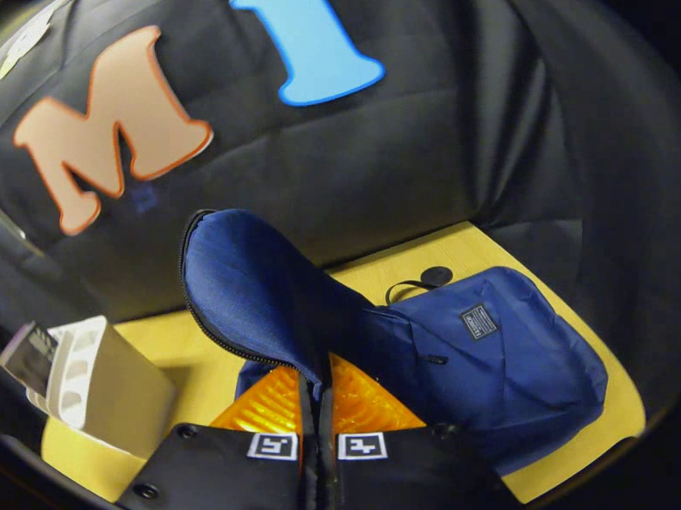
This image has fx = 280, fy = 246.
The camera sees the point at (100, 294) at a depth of 0.479 metres.
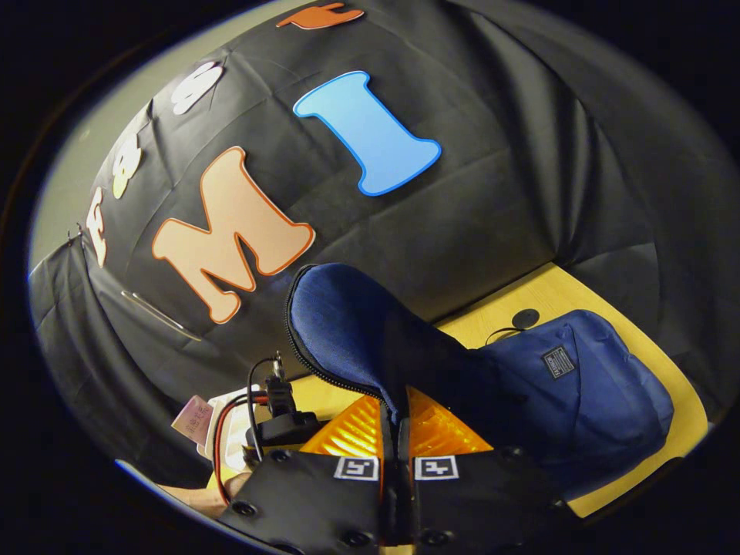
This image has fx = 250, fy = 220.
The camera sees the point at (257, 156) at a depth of 0.370 metres.
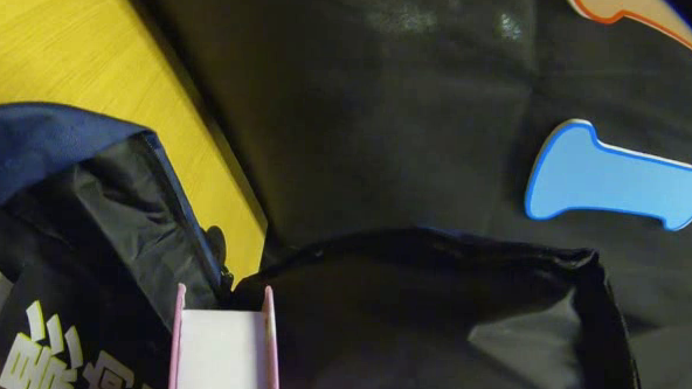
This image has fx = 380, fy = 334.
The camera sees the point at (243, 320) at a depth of 0.128 metres.
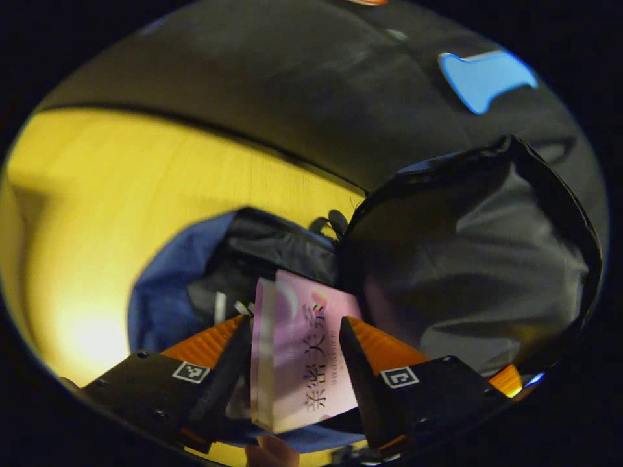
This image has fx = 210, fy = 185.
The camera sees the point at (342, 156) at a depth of 0.335 metres.
